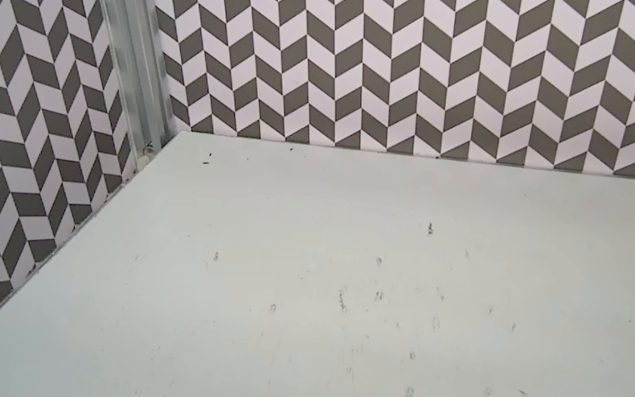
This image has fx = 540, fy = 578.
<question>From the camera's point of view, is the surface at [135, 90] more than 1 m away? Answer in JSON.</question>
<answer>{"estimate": false}</answer>
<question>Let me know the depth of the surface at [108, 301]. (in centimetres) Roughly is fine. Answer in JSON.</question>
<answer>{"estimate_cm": 33}</answer>
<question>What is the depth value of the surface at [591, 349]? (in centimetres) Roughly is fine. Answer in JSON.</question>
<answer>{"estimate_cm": 30}</answer>
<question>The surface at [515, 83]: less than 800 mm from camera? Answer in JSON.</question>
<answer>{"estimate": true}</answer>
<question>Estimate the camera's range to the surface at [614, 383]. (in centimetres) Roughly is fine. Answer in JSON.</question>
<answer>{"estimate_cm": 28}</answer>
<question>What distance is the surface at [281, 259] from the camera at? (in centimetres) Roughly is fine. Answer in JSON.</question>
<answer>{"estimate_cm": 36}</answer>
